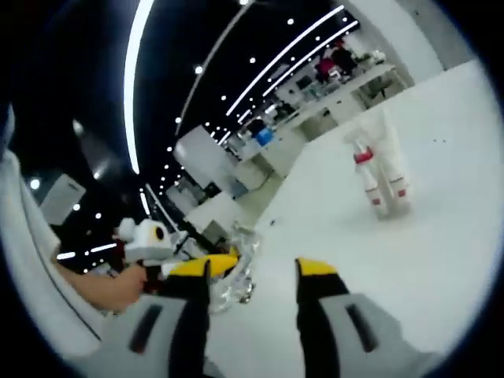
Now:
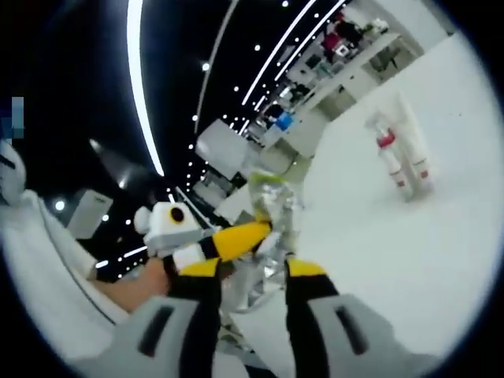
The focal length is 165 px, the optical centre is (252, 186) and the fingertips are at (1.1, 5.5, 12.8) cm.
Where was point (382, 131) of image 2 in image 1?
[360, 147]
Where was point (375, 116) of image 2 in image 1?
[355, 132]
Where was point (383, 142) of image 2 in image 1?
[361, 159]
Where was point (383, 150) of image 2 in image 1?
[360, 166]
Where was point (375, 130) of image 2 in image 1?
[353, 145]
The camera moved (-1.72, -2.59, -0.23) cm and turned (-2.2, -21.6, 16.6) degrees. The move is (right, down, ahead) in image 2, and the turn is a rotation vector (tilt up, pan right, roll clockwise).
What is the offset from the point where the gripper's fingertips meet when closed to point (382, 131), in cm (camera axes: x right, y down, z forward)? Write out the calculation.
Match in image 1: (360, 147)
Lens distortion: too large to triangulate
Depth ≈ 19.9 cm
Right of the camera ≈ 21.5 cm
Down from the camera ≈ -9.2 cm
From the fingertips = (right, down, depth) - fingertips = (21.5, -9.2, 19.9) - (1.1, 5.5, 12.8) = (20.4, -14.7, 7.1) cm
Between the fingers? no
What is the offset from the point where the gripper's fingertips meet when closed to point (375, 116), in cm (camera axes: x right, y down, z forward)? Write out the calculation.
Match in image 1: (355, 132)
Lens distortion: too large to triangulate
Depth ≈ 19.8 cm
Right of the camera ≈ 20.2 cm
Down from the camera ≈ -11.5 cm
From the fingertips = (right, down, depth) - fingertips = (20.2, -11.5, 19.8) - (1.1, 5.5, 12.8) = (19.1, -17.0, 7.0) cm
Between the fingers? no
